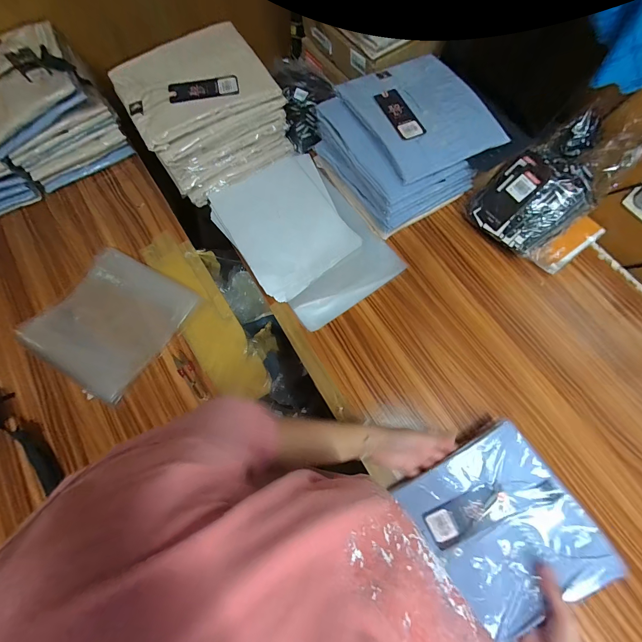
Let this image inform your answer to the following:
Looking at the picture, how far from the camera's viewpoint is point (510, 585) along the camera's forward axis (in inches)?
16.35

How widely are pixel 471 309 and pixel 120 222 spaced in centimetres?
76.0

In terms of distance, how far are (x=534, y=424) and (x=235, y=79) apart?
0.79 meters

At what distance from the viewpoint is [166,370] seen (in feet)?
1.88

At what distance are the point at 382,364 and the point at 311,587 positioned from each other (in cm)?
42.7

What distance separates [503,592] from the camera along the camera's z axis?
16.32 inches

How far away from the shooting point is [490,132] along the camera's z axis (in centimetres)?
55.2

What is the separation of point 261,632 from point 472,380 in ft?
1.67

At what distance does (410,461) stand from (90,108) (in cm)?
93.1

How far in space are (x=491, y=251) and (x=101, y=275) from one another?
0.78 meters

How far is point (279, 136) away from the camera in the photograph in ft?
2.22

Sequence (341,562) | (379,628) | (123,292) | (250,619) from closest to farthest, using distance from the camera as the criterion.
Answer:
(250,619)
(379,628)
(341,562)
(123,292)

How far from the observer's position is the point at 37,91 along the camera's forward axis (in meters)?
0.61

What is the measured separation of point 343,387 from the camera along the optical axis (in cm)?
55.7

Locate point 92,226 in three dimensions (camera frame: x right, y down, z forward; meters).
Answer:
(-0.509, -0.212, 0.703)

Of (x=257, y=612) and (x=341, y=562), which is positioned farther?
(x=341, y=562)

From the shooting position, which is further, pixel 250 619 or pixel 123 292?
pixel 123 292

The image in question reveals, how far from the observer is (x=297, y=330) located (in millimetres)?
585

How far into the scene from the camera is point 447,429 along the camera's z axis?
514 mm

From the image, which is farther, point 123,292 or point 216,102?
point 123,292

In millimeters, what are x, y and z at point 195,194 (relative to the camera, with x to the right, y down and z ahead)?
(-266, -269, 669)

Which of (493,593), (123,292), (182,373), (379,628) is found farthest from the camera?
(123,292)

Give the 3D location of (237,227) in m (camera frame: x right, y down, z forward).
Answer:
(-0.167, -0.187, 0.629)
